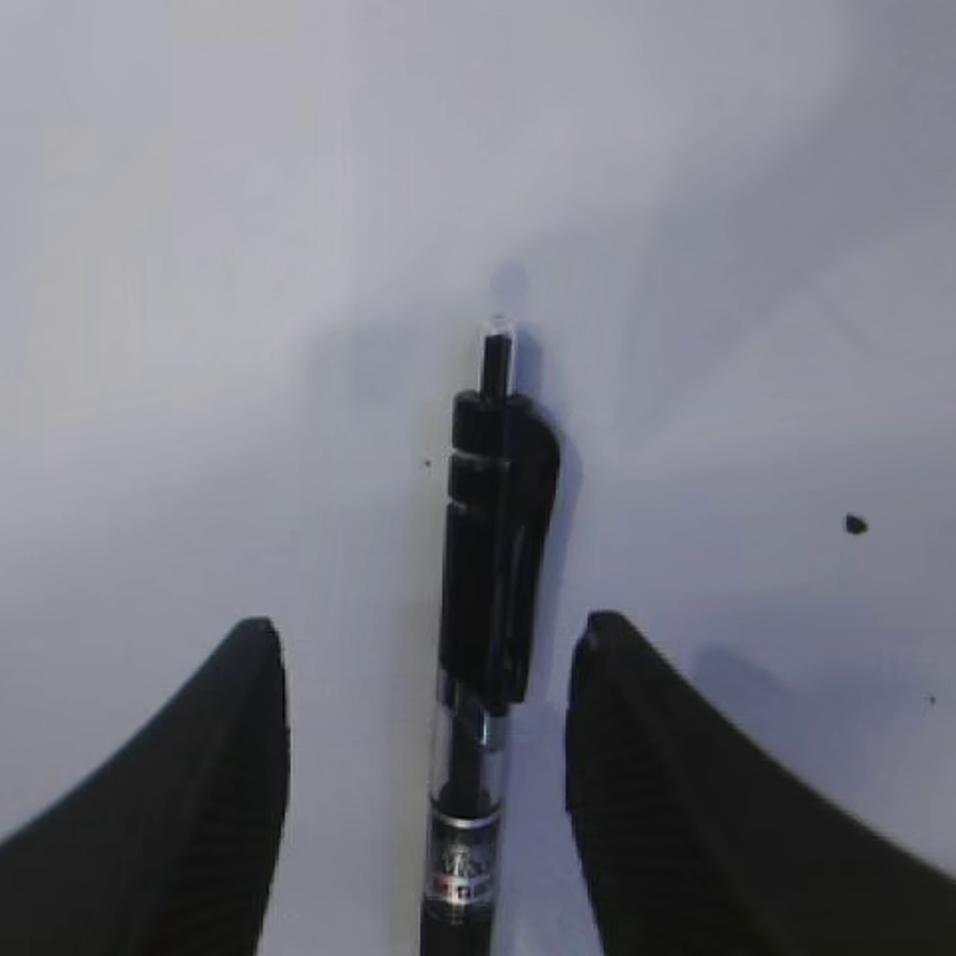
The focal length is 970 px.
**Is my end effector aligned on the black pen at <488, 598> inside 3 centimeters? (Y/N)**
Y

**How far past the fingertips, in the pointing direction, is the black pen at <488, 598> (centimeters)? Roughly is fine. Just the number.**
2

